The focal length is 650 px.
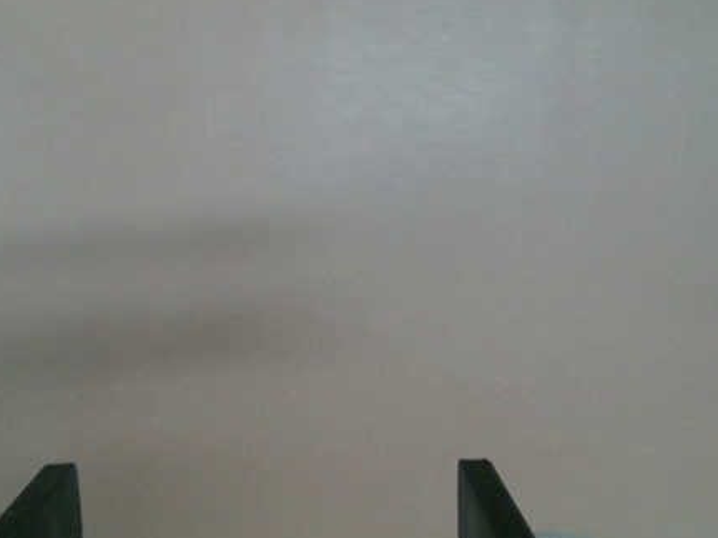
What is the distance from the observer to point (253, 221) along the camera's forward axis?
58.6 centimetres

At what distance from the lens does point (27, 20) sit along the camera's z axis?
0.535 meters

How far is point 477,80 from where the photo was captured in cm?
57.8

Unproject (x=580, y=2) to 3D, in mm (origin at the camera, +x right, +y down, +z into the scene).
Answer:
(197, -238, 572)

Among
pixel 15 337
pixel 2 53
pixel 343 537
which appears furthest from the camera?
pixel 343 537

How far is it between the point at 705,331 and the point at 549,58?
0.303 m

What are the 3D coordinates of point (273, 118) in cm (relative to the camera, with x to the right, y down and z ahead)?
(-7.7, -13.6, 57.0)

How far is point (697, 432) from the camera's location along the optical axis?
663 millimetres

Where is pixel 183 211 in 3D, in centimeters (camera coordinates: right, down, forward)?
(-16.1, -5.3, 57.9)

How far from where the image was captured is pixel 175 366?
60.7 centimetres

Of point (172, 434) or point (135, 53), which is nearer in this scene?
point (135, 53)

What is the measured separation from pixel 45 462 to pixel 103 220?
0.813ft

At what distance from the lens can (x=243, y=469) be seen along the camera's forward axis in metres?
0.632

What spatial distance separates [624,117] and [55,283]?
54.6 cm

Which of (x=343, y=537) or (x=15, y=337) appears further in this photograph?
(x=343, y=537)

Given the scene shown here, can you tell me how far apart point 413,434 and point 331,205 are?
0.780ft

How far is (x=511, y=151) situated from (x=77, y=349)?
17.53 inches

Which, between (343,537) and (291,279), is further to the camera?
(343,537)

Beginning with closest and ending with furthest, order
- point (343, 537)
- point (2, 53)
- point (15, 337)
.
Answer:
1. point (2, 53)
2. point (15, 337)
3. point (343, 537)

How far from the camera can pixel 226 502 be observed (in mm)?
637

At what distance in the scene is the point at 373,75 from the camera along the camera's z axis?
57.0 cm

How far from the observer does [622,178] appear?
60.7cm

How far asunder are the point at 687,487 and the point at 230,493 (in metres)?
0.455
